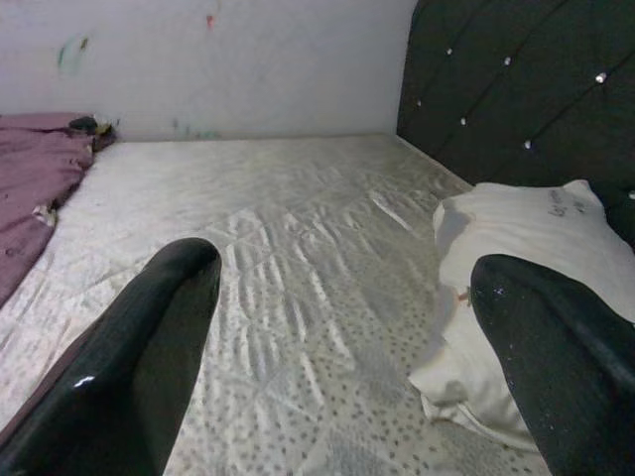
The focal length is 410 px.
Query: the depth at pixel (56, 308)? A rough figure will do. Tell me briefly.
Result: Pixel (56, 308) lies at roughly 66 centimeters from the camera.
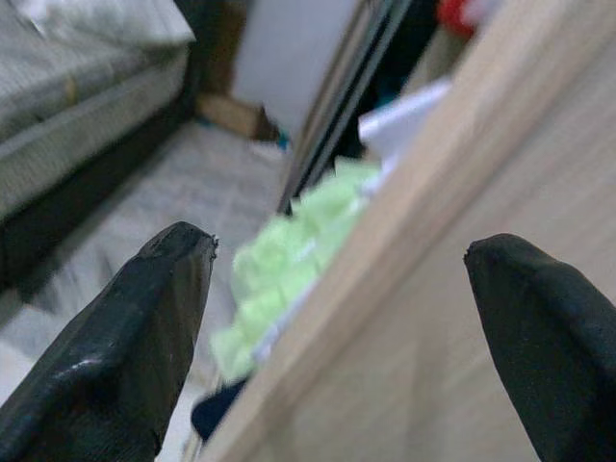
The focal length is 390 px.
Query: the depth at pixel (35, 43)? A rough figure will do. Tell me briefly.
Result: Pixel (35, 43) lies at roughly 82 centimeters from the camera.
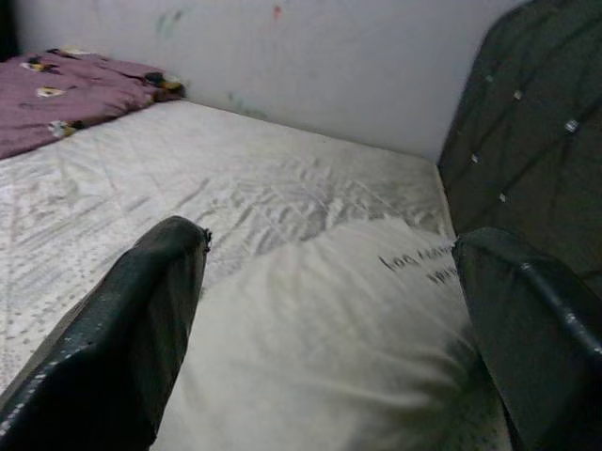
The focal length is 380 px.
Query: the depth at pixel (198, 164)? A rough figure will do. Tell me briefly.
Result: Pixel (198, 164) lies at roughly 107 centimeters from the camera.
